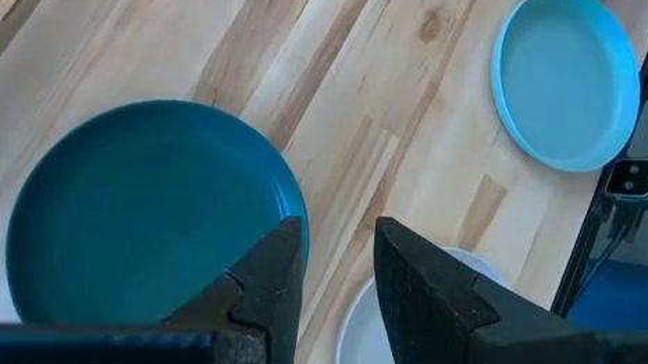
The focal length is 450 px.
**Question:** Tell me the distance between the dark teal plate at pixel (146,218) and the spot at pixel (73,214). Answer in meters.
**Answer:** 0.05

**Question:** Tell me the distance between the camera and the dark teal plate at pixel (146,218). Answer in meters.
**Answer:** 0.32

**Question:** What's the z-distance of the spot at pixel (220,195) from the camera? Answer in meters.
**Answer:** 0.34

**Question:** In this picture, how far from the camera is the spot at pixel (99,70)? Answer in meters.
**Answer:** 0.32

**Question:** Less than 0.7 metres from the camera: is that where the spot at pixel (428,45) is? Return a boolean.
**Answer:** true

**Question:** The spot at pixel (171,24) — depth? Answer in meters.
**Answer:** 0.33

